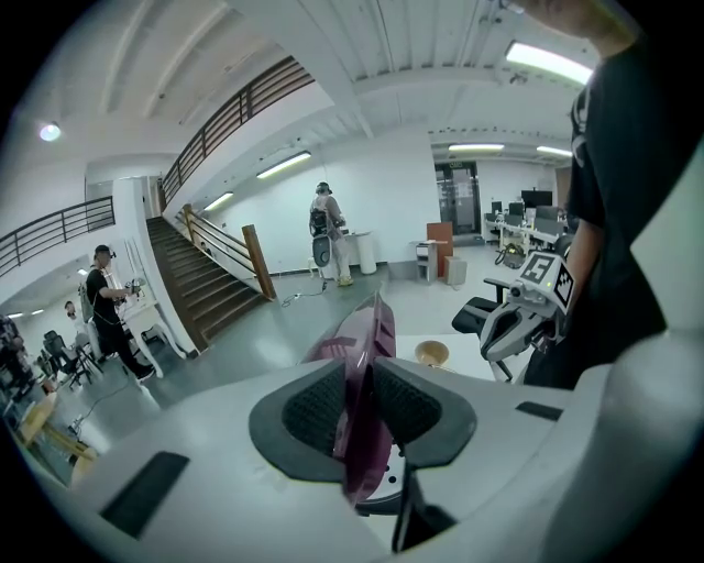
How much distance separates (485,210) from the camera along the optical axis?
397.2 cm

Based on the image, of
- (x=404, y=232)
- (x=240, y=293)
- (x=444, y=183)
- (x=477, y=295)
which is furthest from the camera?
(x=444, y=183)

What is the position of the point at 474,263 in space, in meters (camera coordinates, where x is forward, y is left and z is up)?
(3.203, -2.619, 0.355)

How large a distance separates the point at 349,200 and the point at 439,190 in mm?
3535

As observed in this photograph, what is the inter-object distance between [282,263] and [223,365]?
297.2cm

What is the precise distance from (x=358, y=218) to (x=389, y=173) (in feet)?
3.309

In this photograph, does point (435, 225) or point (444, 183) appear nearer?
point (435, 225)

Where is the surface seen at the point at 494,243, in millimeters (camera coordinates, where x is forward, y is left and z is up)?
(4299, -4382, 1139)

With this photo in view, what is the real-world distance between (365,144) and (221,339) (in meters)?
3.783

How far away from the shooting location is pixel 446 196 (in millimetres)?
4622

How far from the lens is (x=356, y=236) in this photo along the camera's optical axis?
8.998 ft

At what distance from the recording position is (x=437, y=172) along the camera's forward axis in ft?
14.378

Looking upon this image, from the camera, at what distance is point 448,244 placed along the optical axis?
268.3 centimetres

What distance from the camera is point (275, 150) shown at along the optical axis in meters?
2.384

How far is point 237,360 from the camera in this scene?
137.7 cm

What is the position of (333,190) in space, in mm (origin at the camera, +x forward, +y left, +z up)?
(2962, 431, 1717)

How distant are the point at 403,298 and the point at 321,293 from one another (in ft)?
4.187

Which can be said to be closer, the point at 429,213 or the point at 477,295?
the point at 477,295

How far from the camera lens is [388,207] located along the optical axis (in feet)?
9.305

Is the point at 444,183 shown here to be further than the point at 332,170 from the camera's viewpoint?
Yes

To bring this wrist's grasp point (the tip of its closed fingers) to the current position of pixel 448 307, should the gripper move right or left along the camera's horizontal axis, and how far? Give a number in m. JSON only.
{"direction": "right", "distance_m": 1.221}

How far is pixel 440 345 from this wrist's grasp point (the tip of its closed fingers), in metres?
0.542

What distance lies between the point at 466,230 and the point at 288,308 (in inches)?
223.48

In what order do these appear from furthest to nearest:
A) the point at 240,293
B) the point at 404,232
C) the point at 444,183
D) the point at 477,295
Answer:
the point at 444,183, the point at 404,232, the point at 240,293, the point at 477,295

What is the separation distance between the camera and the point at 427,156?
234.0cm

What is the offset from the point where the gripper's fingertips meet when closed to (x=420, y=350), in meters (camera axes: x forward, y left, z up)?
(0.429, -0.220, -0.198)

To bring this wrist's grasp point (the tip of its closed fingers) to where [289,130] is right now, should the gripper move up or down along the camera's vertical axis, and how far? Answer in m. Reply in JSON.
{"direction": "up", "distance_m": 2.091}
